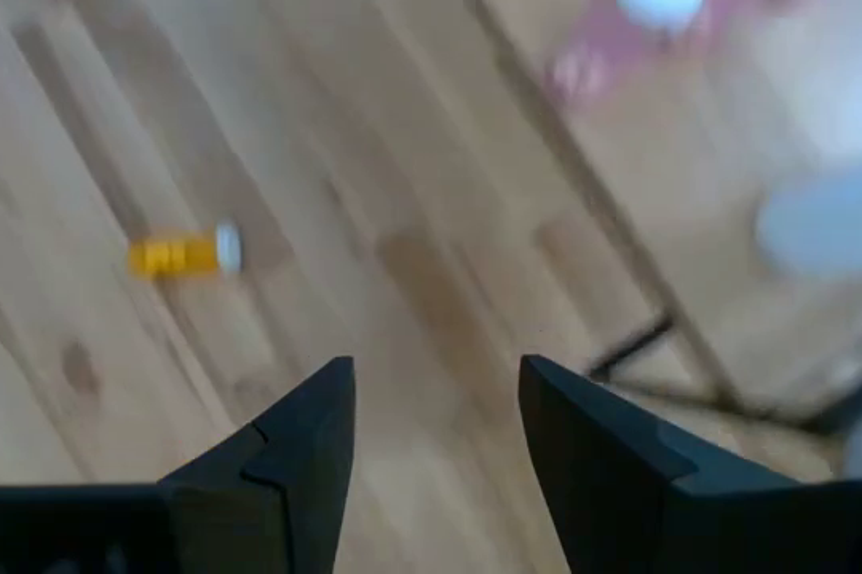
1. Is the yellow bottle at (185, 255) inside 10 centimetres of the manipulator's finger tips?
No.
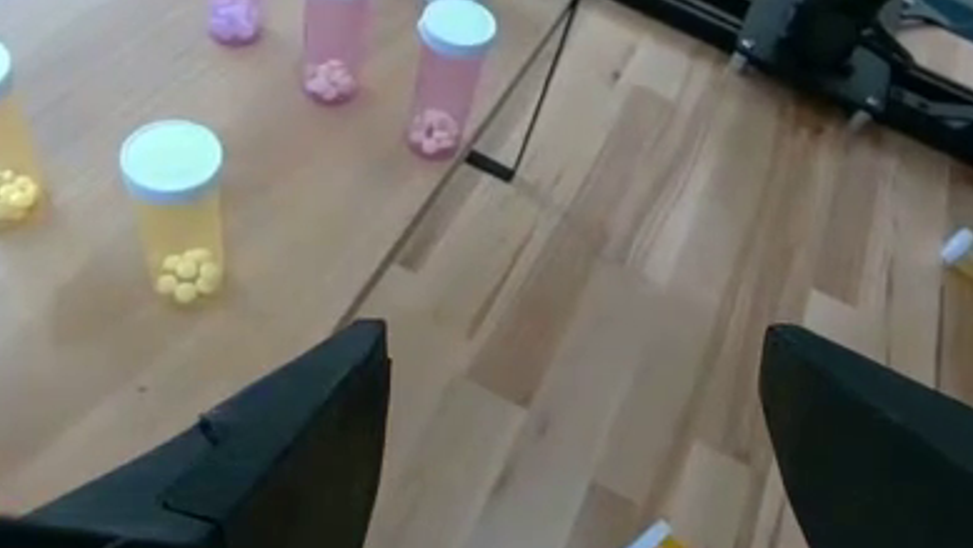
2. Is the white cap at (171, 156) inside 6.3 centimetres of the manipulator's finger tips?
No.
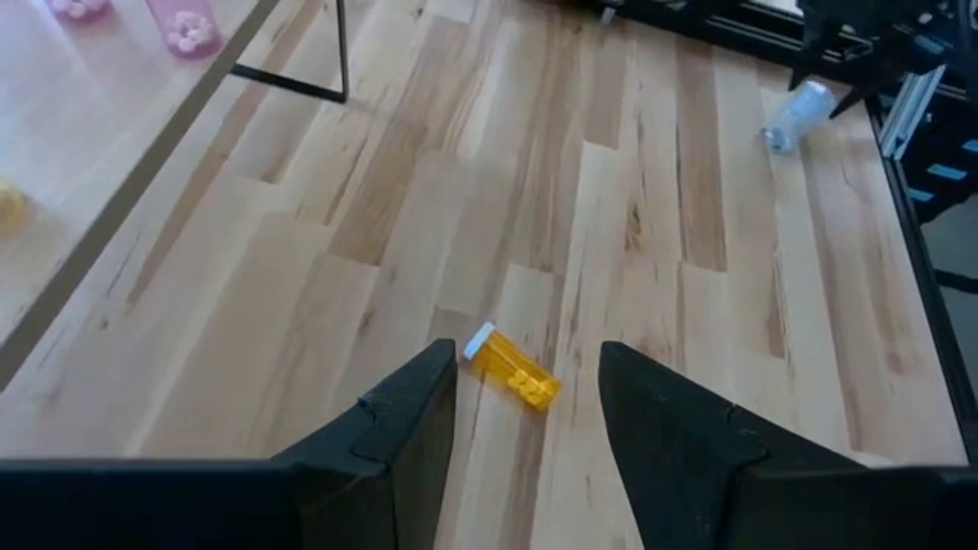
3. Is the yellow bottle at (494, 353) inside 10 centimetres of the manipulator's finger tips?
No.
